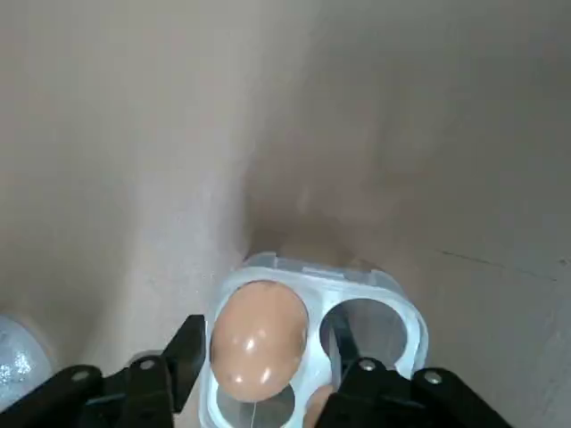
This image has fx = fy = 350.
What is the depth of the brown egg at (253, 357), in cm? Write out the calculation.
Physical span ≈ 4.9 cm
Edges: (243, 400), (273, 282)
Span in the image = √((273 - 243)² + (400 - 282)²) = 122 px
Depth = focal length × physical span / span in the image = 350 × 4.9 / 122 = 14.1 cm
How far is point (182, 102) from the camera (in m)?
0.182
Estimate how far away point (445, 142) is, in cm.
17.0
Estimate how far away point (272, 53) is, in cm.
17.2
